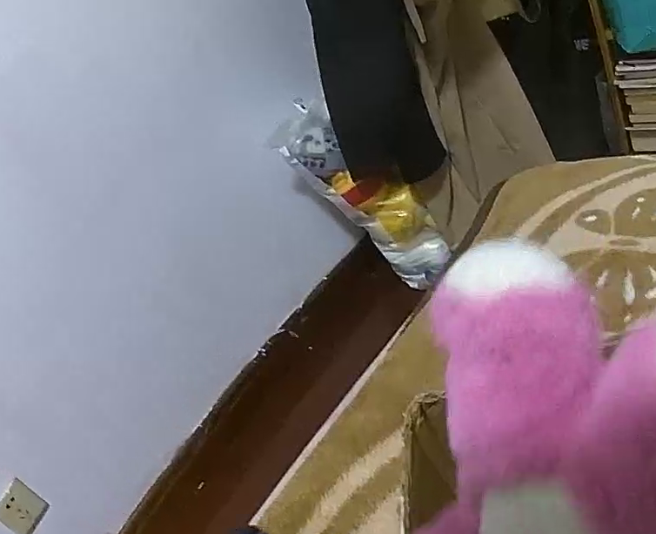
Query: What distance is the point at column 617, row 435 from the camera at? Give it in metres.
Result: about 0.06 metres
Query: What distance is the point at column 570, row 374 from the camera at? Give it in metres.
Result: about 0.08 metres
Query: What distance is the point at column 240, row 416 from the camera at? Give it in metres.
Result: about 1.09 metres
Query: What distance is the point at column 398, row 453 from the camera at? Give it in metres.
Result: about 0.31 metres
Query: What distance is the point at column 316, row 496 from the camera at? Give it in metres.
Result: about 0.31 metres
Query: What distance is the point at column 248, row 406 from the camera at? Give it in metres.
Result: about 1.10 metres
